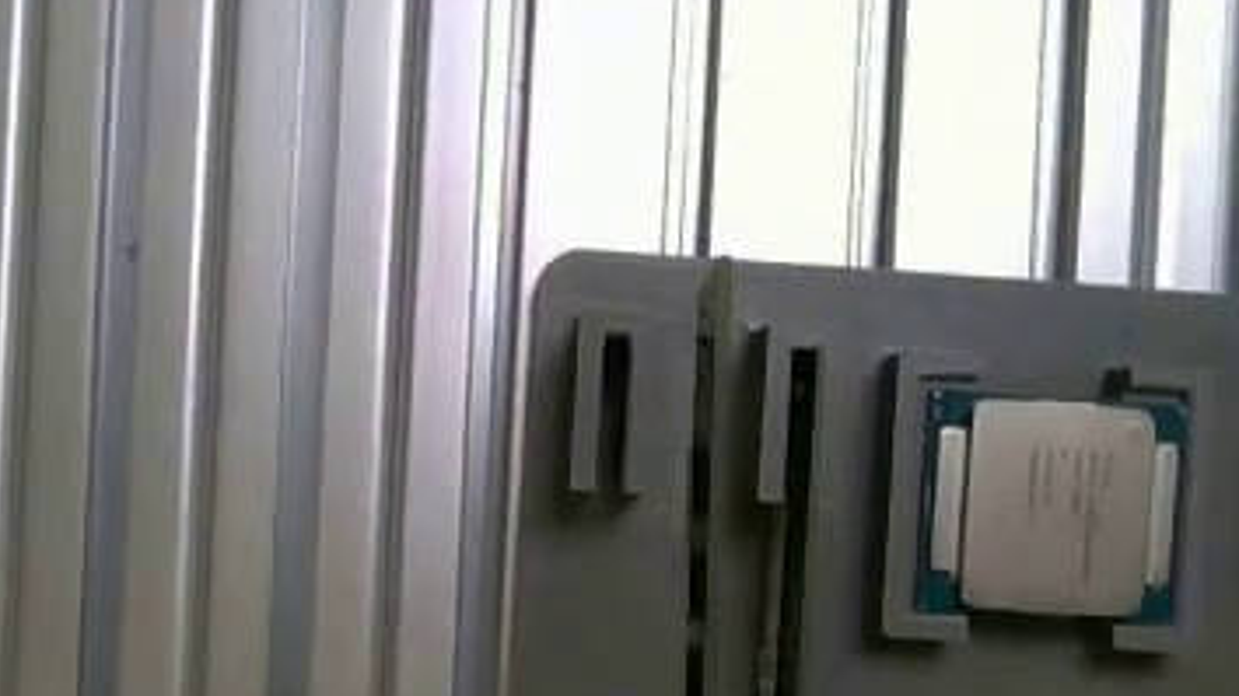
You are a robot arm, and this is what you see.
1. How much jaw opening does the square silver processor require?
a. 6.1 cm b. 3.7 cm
b.
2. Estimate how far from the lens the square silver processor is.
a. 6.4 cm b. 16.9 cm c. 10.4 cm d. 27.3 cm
d.
